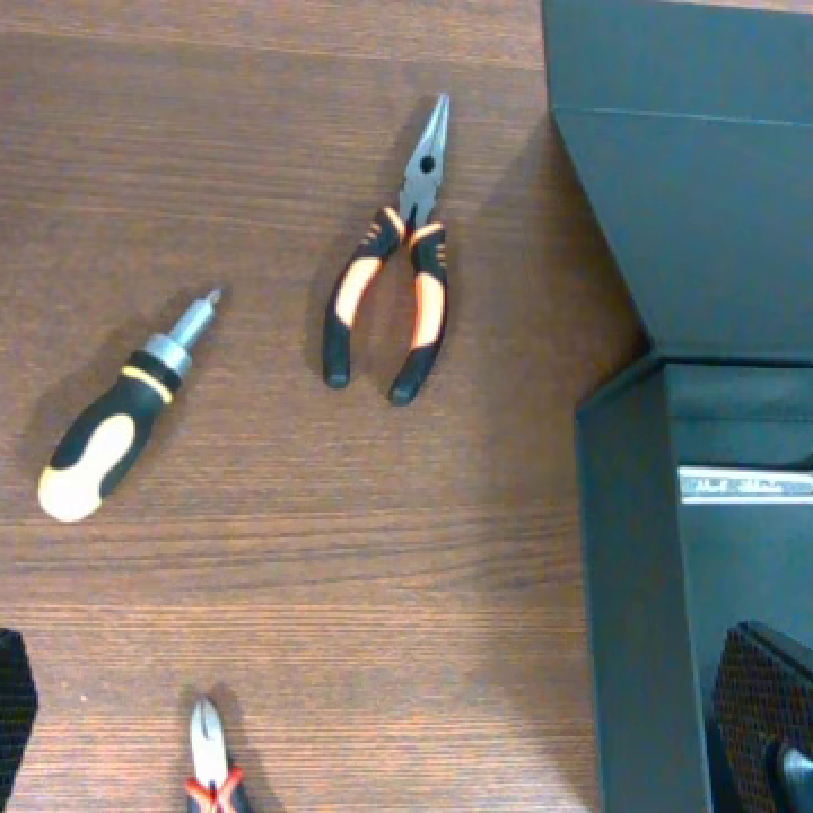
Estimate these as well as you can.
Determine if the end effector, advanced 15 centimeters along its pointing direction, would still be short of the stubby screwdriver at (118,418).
Yes
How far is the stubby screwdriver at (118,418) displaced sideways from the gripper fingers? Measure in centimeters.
Left 10.4 centimeters
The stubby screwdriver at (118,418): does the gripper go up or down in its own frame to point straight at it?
Down
